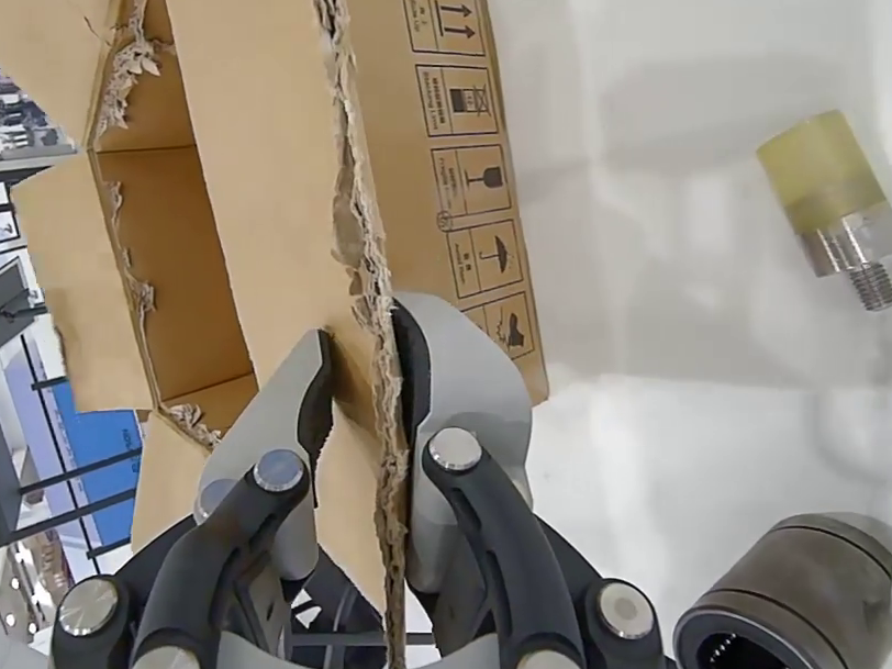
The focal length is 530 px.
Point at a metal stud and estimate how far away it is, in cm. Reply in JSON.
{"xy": [827, 202], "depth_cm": 15.2}
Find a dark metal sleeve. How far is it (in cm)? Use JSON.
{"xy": [780, 631], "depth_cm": 14.5}
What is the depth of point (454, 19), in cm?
24.5
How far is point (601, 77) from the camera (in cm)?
21.7
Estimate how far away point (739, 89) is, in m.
0.17
